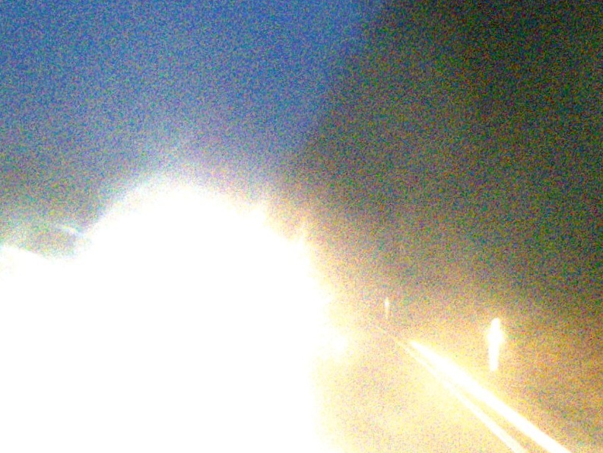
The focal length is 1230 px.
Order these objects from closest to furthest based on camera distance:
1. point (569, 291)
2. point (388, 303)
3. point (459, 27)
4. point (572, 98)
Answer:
1. point (569, 291)
2. point (572, 98)
3. point (459, 27)
4. point (388, 303)

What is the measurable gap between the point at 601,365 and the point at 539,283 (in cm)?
1463

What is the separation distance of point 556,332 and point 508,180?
10.4 meters

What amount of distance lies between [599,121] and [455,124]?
50.7ft

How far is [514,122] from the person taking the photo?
3915cm

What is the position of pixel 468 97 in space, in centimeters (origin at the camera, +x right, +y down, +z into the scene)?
(527, -389, 3887)

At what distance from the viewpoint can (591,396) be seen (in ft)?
55.4

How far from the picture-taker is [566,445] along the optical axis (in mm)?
11442

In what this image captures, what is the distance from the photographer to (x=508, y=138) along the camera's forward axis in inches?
1520

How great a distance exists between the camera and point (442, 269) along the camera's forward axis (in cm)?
5501

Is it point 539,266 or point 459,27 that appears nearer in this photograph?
point 539,266

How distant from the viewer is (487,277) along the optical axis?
45.9 m

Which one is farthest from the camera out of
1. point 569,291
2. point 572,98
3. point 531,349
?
point 572,98

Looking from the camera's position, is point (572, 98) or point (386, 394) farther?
point (572, 98)

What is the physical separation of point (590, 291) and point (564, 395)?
535 inches

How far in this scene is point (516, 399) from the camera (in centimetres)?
1644

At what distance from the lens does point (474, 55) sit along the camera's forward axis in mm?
39193

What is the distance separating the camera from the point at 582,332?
25.3 metres

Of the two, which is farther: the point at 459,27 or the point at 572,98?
the point at 459,27

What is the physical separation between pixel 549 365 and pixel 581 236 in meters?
9.09

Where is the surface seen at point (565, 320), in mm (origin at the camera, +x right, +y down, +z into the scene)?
(6209, 2092, 28516)

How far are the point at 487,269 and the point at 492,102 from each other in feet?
22.1

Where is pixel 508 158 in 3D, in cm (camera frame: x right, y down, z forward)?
(654, -204, 3855)
